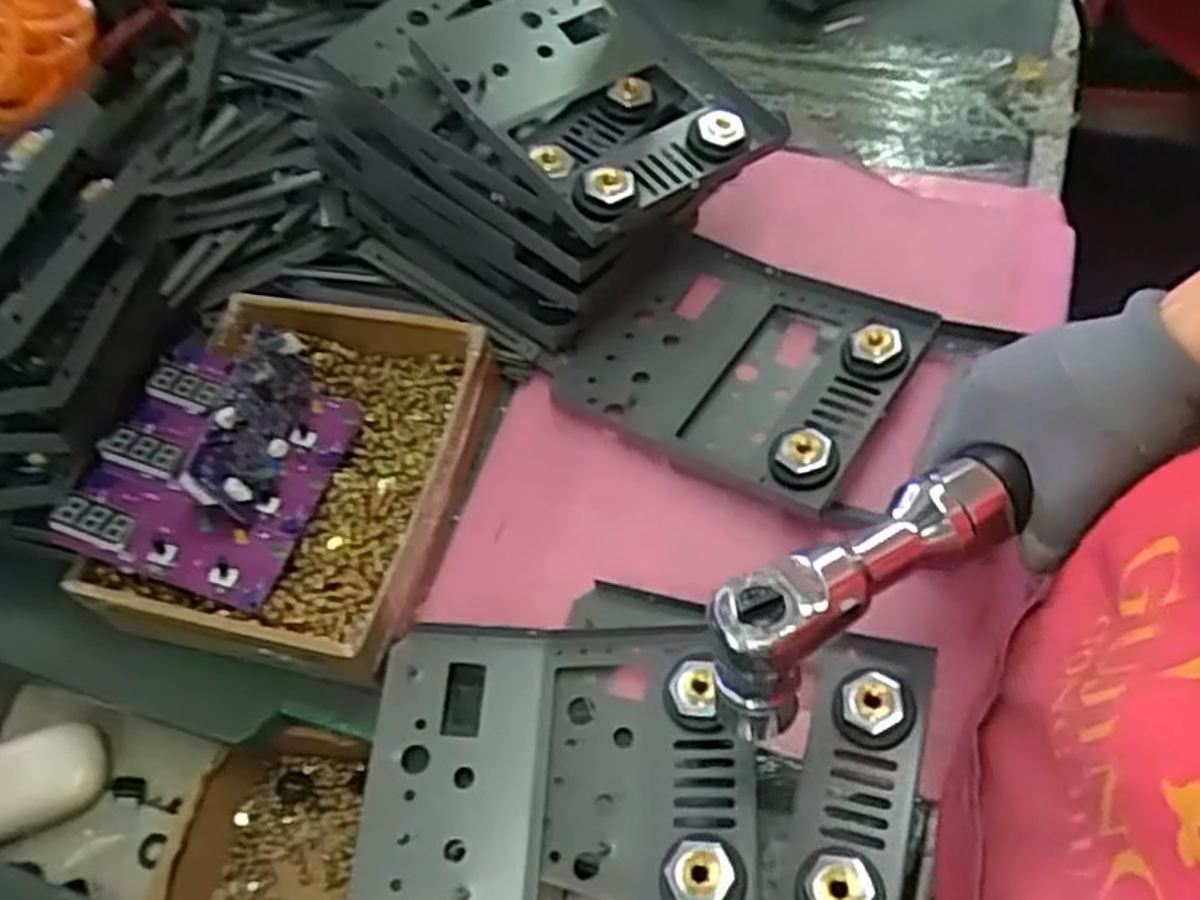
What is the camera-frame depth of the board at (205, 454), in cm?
56.1
